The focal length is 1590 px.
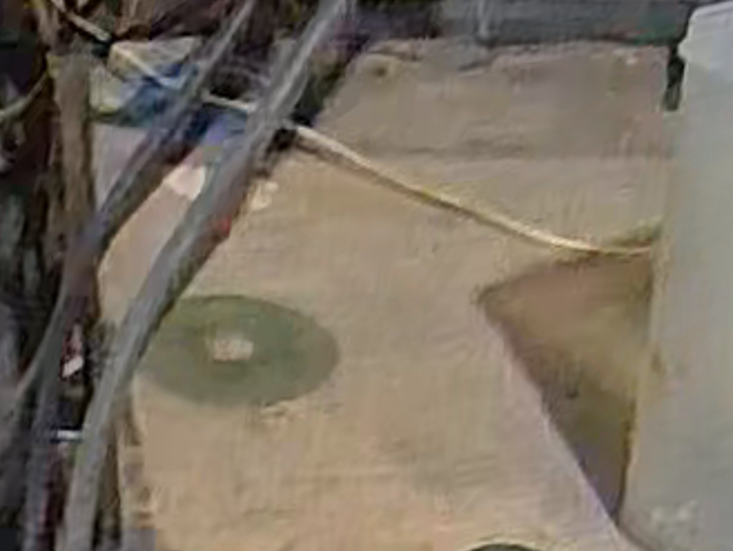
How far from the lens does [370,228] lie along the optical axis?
0.636 m

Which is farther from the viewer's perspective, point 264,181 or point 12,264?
point 12,264

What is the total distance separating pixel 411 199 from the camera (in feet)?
2.172

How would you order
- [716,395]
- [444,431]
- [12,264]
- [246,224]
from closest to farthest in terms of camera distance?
1. [716,395]
2. [444,431]
3. [246,224]
4. [12,264]

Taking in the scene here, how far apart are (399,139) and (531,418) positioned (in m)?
0.229

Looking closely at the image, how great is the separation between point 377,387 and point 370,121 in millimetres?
233

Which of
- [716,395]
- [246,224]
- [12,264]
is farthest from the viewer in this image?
[12,264]

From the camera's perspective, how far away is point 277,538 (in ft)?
1.493

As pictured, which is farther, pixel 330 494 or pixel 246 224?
pixel 246 224

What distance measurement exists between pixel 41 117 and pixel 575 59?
29.2 cm

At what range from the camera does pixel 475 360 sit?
0.555 meters

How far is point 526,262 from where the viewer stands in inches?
24.30

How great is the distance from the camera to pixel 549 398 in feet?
1.753

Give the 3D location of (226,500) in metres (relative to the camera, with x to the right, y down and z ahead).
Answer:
(-0.041, 0.066, 0.464)

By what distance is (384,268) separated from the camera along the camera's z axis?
60.8cm

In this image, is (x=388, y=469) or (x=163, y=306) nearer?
(x=388, y=469)

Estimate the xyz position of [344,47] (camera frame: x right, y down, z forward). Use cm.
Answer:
(-1.1, -11.6, 81.2)

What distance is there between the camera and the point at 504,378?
54.4cm

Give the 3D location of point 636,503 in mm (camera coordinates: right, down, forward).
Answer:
(77, 66, 464)

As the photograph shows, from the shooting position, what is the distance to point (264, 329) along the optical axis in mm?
549

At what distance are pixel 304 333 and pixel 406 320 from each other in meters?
0.044

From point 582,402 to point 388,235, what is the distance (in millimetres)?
133

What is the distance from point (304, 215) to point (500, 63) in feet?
0.684
